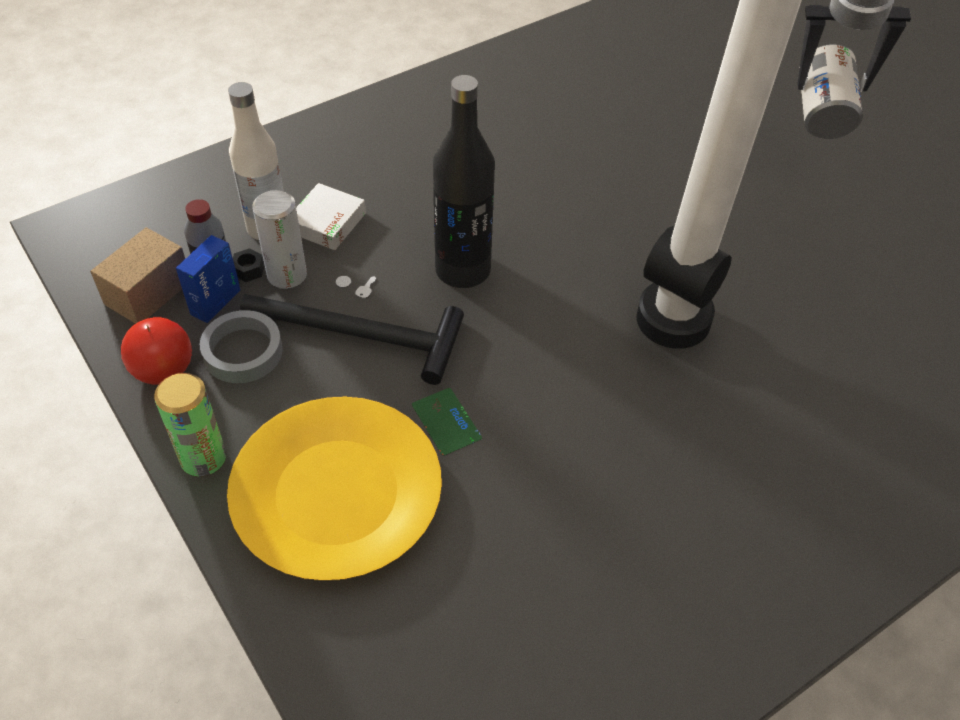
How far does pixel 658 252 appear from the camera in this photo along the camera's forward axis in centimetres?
121.3

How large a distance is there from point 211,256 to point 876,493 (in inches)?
33.35

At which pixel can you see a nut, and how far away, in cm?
[249,270], 133.2 cm

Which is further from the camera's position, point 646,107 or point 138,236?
point 646,107

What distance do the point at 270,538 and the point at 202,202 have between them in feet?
1.474

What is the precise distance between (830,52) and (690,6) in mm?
480

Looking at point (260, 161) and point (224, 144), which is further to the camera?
point (224, 144)

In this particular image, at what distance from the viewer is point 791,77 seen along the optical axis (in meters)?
1.652

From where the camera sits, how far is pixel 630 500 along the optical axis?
3.760 ft

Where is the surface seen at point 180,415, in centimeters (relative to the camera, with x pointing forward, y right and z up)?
(105.6, -31.5, -5.8)

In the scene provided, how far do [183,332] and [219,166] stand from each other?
1.226 ft

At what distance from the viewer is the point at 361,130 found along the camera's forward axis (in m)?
1.547

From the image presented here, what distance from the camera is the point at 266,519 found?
1112mm

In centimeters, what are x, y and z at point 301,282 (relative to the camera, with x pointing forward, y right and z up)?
(133.9, -23.9, 10.4)

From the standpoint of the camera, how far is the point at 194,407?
1057mm

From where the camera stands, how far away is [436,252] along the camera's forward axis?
4.351 feet

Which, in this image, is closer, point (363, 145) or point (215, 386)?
point (215, 386)

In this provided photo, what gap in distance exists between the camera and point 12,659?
5.369 ft

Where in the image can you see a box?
[208, 278]
